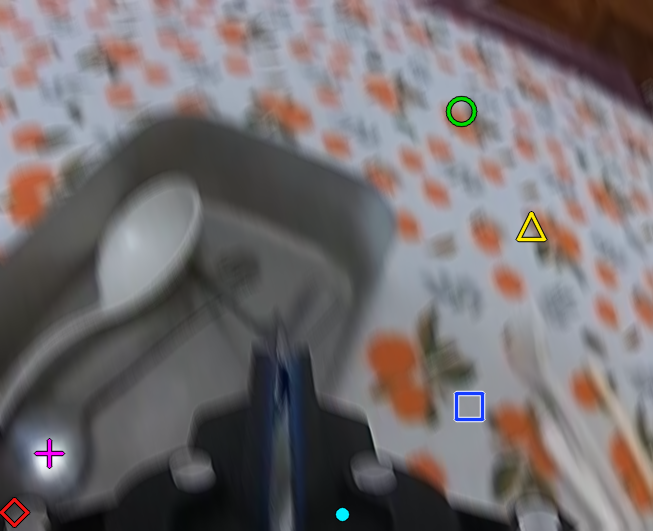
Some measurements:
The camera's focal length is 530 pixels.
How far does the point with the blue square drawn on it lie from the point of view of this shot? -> about 0.234m
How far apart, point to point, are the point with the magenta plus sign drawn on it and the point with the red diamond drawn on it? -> about 0.119m
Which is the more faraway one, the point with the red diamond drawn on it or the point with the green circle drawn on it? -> the point with the green circle drawn on it
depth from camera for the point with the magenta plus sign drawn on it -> about 0.165m
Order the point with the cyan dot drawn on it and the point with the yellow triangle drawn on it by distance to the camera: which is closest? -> the point with the cyan dot drawn on it
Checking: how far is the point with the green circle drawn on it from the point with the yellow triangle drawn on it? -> about 0.135m
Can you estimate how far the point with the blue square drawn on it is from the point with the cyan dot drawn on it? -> about 0.172m
